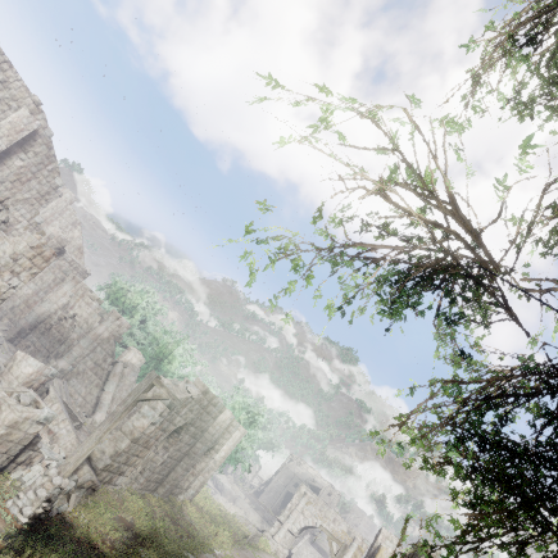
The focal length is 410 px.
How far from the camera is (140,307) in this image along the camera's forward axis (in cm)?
4677

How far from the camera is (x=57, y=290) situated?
29816 mm

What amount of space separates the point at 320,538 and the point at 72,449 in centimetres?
7921

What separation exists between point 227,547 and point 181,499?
156 inches

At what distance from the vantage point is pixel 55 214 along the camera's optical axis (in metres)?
40.6

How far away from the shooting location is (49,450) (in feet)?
45.0

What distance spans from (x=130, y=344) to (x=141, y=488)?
63.2 feet

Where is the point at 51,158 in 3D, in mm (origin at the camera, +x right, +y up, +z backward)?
(-16063, 8524, -29011)

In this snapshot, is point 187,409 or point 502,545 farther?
point 187,409

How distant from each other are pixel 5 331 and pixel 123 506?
14646 mm

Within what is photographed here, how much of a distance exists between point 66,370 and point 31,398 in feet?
52.8

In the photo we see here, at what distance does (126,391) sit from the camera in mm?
26243

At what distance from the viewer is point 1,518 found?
396 inches

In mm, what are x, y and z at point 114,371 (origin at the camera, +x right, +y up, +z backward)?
(-10396, -5858, -26062)

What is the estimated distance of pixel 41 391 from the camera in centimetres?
1791

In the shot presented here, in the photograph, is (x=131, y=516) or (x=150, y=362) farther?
(x=150, y=362)

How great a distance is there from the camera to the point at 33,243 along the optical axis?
13763 millimetres

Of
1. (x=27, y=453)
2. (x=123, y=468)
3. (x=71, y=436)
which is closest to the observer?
(x=27, y=453)

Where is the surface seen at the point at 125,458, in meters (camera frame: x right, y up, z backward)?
(-6.50, -7.59, -17.41)

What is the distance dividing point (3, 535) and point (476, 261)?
11786mm

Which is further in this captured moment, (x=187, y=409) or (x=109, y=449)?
(x=187, y=409)

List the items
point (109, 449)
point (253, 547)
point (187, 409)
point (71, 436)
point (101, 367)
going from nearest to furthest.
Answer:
point (71, 436), point (109, 449), point (187, 409), point (101, 367), point (253, 547)

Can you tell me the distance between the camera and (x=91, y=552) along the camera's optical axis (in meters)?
11.7
